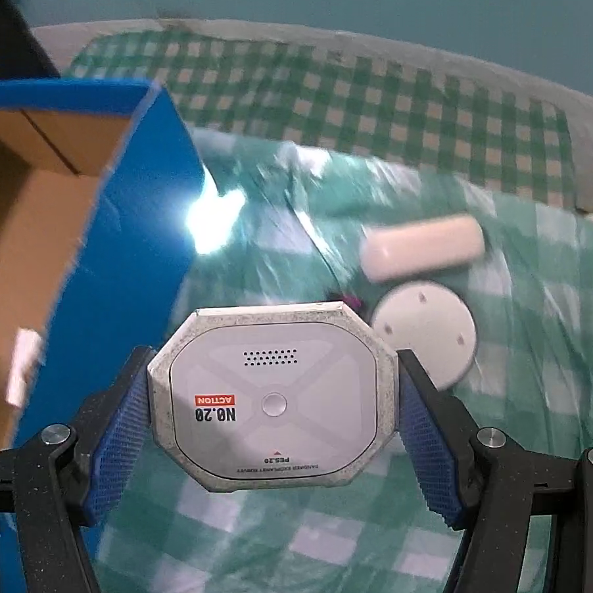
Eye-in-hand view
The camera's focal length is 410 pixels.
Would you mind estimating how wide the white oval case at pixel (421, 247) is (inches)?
Just about 1 in.
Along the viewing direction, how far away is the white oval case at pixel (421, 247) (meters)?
The depth is 0.20 m.
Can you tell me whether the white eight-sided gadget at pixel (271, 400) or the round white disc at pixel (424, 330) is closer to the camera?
It's the white eight-sided gadget.
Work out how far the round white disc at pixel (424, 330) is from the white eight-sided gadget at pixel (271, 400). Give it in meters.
About 0.12 m, straight-line.
